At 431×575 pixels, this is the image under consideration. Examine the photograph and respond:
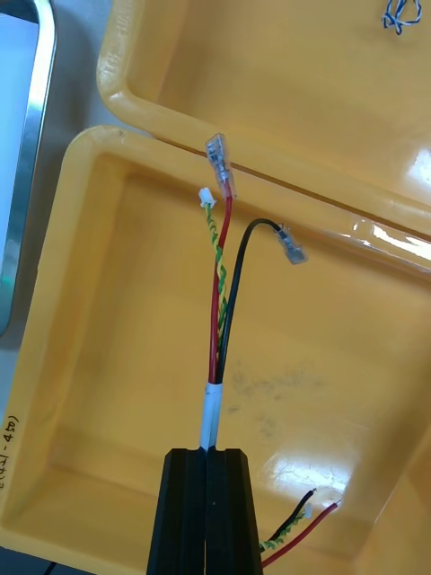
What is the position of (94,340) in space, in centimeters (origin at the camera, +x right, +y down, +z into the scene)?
(-9.2, 4.3, 28.8)

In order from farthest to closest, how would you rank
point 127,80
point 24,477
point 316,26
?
point 24,477 > point 316,26 > point 127,80

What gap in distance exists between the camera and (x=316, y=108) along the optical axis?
0.798 feet

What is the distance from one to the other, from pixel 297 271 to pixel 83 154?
0.169m

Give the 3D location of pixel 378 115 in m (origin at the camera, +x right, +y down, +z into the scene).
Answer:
(0.118, -0.119, 0.243)

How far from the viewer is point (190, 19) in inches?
9.19

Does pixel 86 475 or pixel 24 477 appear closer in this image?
pixel 24 477

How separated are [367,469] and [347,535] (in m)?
0.072

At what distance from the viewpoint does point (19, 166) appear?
0.240 metres

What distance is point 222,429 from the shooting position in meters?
0.303

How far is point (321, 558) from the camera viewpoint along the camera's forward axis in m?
0.326

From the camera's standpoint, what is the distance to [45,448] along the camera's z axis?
303 mm

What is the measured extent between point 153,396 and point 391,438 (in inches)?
8.15

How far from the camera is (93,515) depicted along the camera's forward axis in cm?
28.6

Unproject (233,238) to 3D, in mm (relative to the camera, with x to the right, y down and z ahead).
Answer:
(19, -36, 266)

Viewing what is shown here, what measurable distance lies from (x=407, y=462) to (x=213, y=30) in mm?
373

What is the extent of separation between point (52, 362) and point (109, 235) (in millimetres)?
100

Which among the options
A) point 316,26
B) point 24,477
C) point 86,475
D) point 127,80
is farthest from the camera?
point 86,475

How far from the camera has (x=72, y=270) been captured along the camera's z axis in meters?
0.221

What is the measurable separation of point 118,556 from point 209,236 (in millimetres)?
251

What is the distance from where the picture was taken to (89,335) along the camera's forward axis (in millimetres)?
287

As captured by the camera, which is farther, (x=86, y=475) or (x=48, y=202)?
(x=86, y=475)

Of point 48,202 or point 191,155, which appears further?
point 48,202
